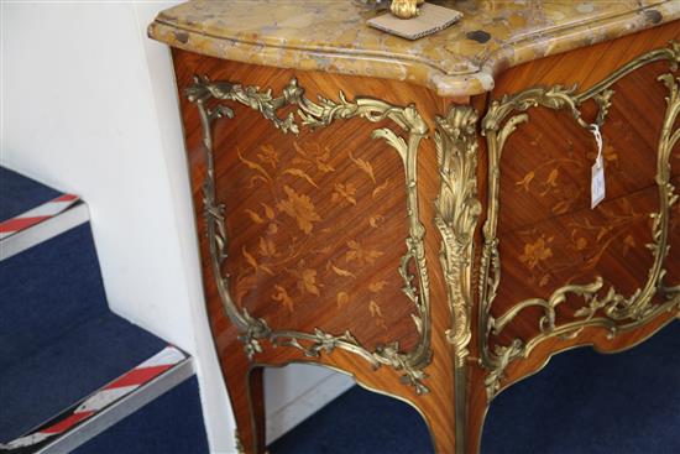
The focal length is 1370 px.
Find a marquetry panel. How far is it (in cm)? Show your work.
Location: (317, 228)
Edges: (250, 109), (381, 342)
Apparent span = √((381 - 250)² + (342 - 109)²) = 267 px
True span ≈ 45.2 cm
Distance from the camera = focal length · true span / apparent span = 1370 · 45.2 / 267 = 231.9 cm
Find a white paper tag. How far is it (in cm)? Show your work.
Location: (597, 171)
Edges: (596, 205), (597, 125)
Apparent span = √((597 - 596)² + (205 - 125)²) = 80 px
True span ≈ 13.2 cm
Distance from the camera = focal length · true span / apparent span = 1370 · 13.2 / 80 = 226.1 cm
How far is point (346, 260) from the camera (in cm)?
232.1
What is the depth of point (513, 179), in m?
2.193
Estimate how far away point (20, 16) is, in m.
2.629
